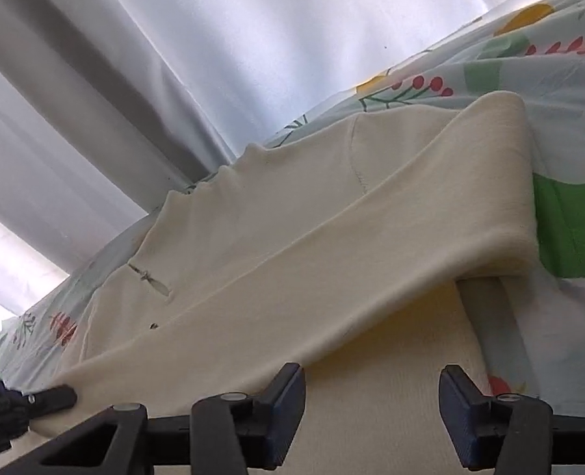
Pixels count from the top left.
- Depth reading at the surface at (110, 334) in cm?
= 42.3
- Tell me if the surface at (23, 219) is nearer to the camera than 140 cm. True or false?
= True.
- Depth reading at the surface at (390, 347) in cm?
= 21.5
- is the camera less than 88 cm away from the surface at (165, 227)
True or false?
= True.
